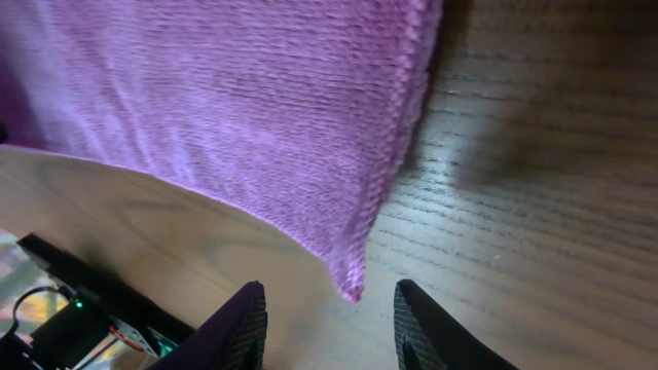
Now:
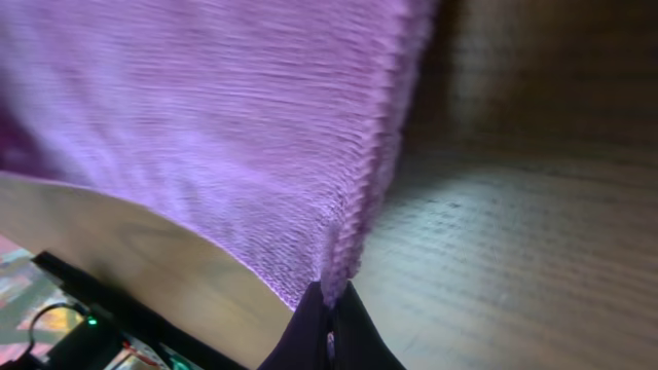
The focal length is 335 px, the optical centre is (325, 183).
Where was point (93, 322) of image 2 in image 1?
[79, 304]
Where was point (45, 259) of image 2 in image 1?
[32, 242]
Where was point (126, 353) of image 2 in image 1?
[113, 337]
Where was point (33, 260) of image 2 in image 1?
[19, 243]
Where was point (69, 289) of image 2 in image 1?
[55, 272]
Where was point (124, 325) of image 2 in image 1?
[112, 308]
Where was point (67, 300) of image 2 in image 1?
[52, 283]
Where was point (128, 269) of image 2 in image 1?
[120, 250]
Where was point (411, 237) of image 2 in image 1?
[411, 199]
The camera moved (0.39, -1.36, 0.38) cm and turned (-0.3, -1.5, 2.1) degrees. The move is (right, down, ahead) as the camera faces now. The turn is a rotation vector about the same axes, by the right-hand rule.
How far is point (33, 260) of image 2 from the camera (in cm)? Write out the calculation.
Same point in image 1: (19, 243)
Lens distortion: small
Corrected for the turn = (19, 243) rotated by (0.3, 1.5, -2.1) degrees = (37, 251)
Shift in y = 251 - 260 = -9 px, too small to triangulate
Depth: about 50.8 cm
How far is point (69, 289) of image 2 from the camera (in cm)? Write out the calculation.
Same point in image 1: (55, 272)
Lens distortion: small
Corrected for the turn = (55, 272) rotated by (0.3, 1.5, -2.1) degrees = (73, 278)
Shift in y = 278 - 289 = -11 px
Pixels from centre = 278 - 183 = 95 px
Depth = (focal length * move down - pixels from centre * move ahead) / shift = (335 * (-1.36) - 95 * 0.38) / (-11) = (-455.6 - 36.1) / (-11) = -491.7 / (-11) = 44.7 cm
